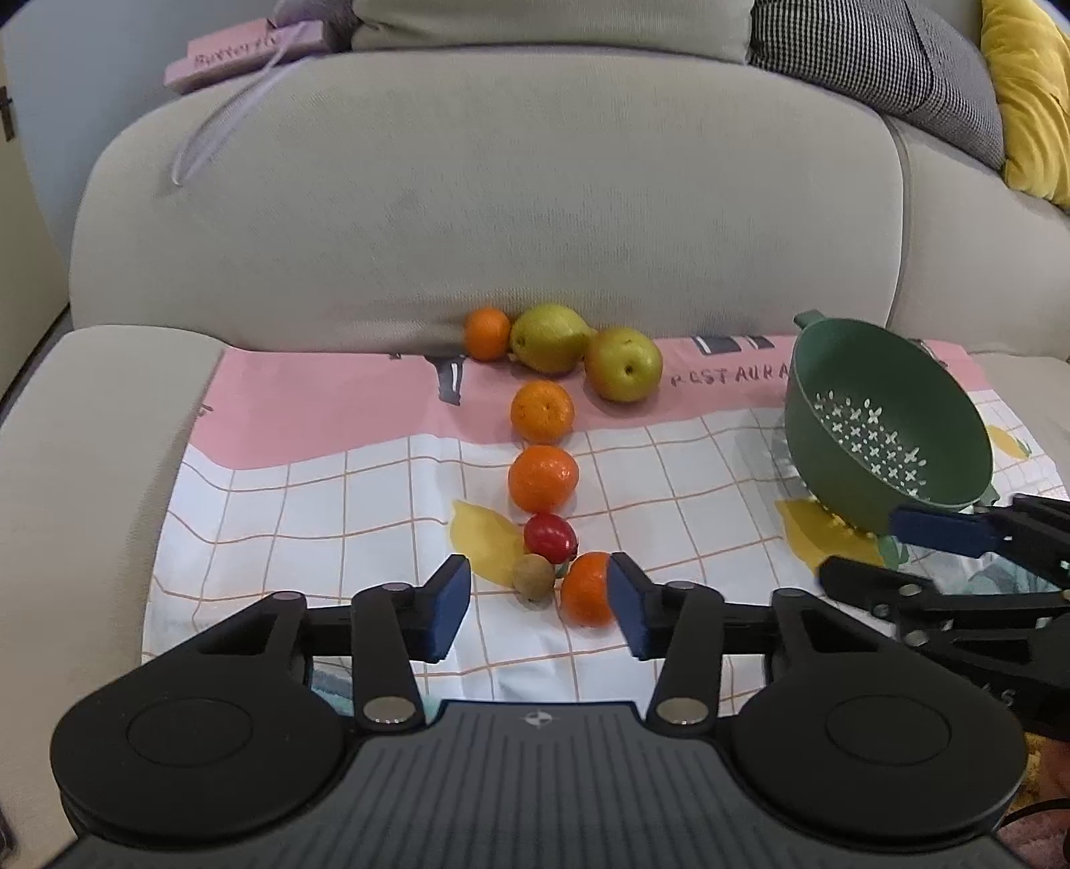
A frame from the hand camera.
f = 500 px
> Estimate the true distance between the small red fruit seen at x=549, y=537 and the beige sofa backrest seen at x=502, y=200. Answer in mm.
~277 mm
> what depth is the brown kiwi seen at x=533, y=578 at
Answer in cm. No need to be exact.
~27 cm
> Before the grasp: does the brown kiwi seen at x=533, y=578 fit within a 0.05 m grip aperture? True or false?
True
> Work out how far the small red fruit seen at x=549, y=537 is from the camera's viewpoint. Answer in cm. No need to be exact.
~29 cm
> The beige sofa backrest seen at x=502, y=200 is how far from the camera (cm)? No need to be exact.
~38 cm
